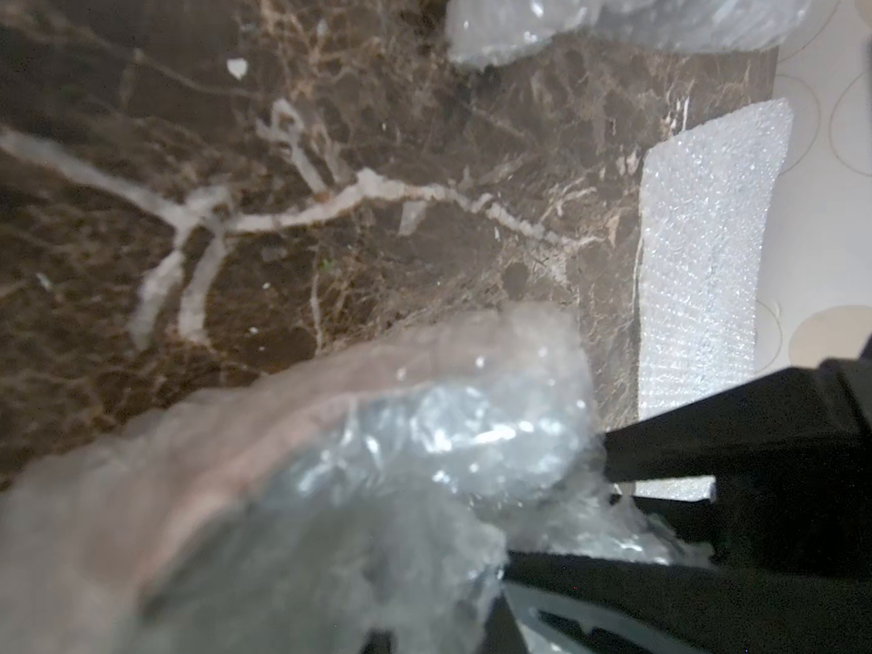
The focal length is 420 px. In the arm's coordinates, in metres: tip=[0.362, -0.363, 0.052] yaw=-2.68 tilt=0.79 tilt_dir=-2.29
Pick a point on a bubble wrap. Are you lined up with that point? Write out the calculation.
Bubble wrap: pixel (708, 19)
Spot straight below the gripper: (335, 491)
Gap right in the image ≈ 0.079 m
Gap up in the image ≈ 0.119 m
Image right, in the arm's axes = (cos(yaw), sin(yaw)) = (cos(-2.68), sin(-2.68)) = (-0.895, -0.445)
Image up, in the arm's axes = (-sin(yaw), cos(yaw)) = (0.445, -0.895)
Move = gap right × image right + gap up × image up = 0.079 × (-0.895, -0.445) + 0.119 × (0.445, -0.895) = (-0.018, -0.142) m
Goal = tip + move = (0.362, -0.363) + (-0.018, -0.142) = (0.344, -0.505) m
Length of the move = √((-0.018)² + (-0.142)²) = 0.143 m
Lined up (within 0.02 m)? 0.143 ≥ 0.02, so no
